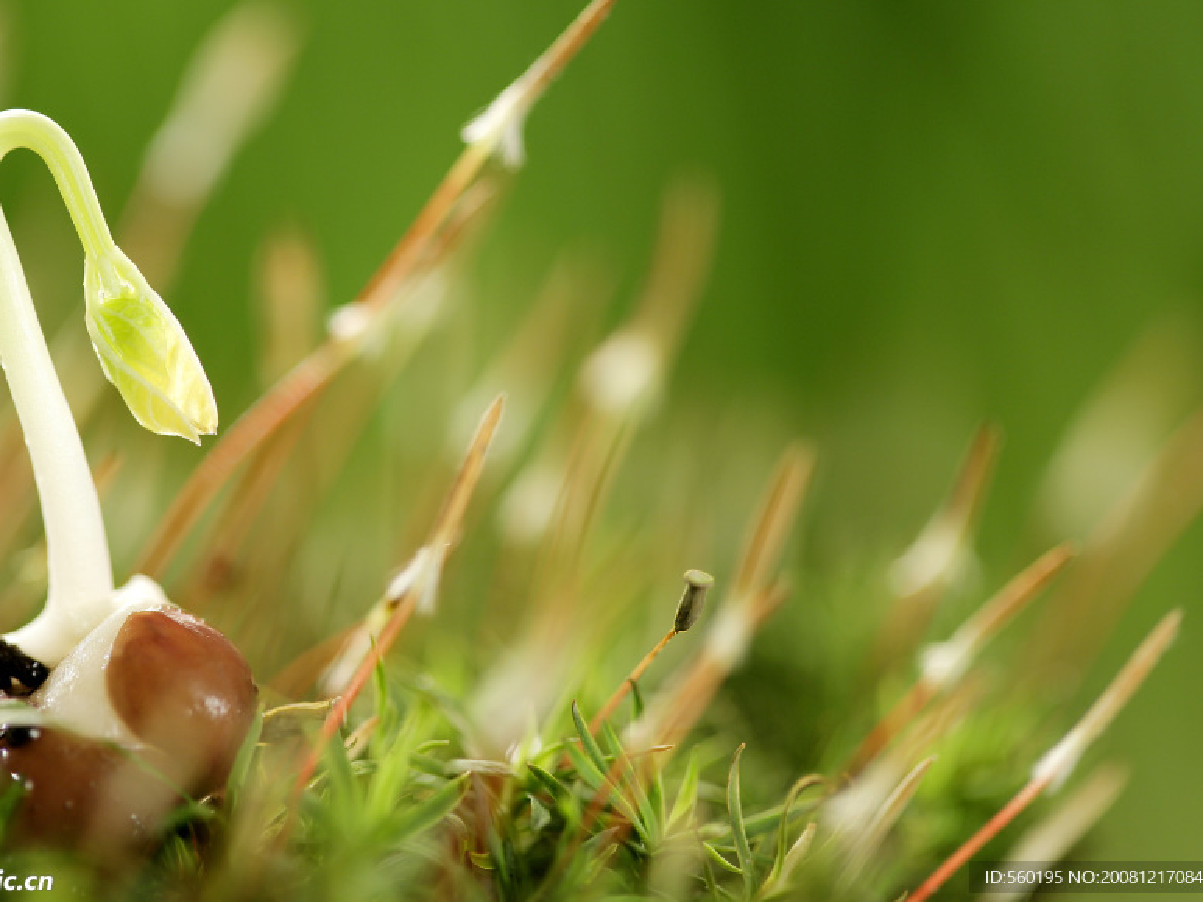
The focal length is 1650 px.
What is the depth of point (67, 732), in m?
0.09
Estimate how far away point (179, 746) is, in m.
0.09
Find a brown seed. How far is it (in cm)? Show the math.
Location: (183, 694)
Opposite edges: (141, 611), (226, 781)
Span in the image = √((226 - 141)² + (781 - 611)²) = 190 px
Real span ≈ 1.1 cm
Depth = focal length × real span / span in the image = 1650 × 1.1 / 190 = 9.6 cm
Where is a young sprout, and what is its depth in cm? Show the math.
Location: (39, 393)
Opposite edges: (39, 116), (111, 614)
Span in the image = √((111 - 39)² + (614 - 116)²) = 503 px
Real span ≈ 3.1 cm
Depth = focal length × real span / span in the image = 1650 × 3.1 / 503 = 10.2 cm
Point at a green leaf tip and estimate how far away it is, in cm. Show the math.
Location: (145, 351)
Opposite edges: (92, 256), (198, 444)
Span in the image = √((198 - 92)² + (444 - 256)²) = 216 px
Real span ≈ 1.3 cm
Depth = focal length × real span / span in the image = 1650 × 1.3 / 216 = 9.9 cm
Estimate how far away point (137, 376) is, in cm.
10.1
